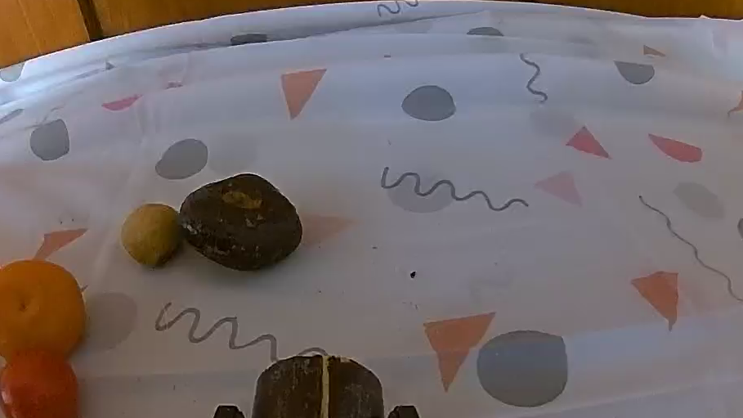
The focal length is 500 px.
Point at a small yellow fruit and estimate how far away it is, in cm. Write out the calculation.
Pixel: (150, 233)
Edge pixels: (130, 255), (175, 210)
Size in pixels = √((175 - 130)² + (255 - 210)²) = 64 px
Real size ≈ 2.6 cm
Distance from the camera = focal length · real size / size in pixels = 500 · 2.6 / 64 = 20.3 cm
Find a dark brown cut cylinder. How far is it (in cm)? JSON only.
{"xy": [318, 410], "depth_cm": 11.1}
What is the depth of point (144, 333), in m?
0.18
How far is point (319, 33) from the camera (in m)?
0.37
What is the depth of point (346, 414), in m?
0.11
